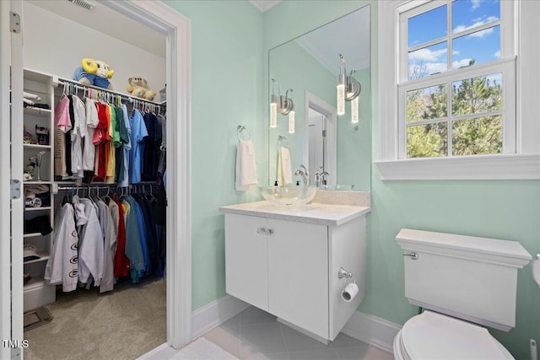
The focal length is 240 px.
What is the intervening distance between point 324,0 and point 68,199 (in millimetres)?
2864

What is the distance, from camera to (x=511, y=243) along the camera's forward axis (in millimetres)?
1143

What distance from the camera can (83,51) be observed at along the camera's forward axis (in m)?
2.60

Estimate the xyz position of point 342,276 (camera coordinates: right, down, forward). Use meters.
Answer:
(0.39, 0.52, 1.26)

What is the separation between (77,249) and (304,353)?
2.12 metres

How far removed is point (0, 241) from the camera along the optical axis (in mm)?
978

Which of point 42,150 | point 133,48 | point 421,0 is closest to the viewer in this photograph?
point 421,0

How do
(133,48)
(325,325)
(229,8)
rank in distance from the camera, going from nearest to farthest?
(325,325)
(229,8)
(133,48)

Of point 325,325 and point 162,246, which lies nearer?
point 325,325

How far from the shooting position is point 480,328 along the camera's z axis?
102cm

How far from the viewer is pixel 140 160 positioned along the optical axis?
2502 millimetres

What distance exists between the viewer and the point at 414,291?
4.10ft

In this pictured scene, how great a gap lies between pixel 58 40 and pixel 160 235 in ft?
7.45

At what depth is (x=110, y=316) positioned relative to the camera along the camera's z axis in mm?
1881

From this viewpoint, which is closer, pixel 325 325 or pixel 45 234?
pixel 325 325

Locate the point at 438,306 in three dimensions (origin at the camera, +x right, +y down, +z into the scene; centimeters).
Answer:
(85, 64, 119)

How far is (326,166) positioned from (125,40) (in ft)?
9.58

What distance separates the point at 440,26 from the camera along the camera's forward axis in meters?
1.43

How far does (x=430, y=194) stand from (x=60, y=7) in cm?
359

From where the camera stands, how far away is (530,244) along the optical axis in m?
1.14

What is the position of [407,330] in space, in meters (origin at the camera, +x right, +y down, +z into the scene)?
(0.59, 0.65, 1.02)

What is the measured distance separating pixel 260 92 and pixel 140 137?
133 centimetres

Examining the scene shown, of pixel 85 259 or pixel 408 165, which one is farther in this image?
pixel 85 259
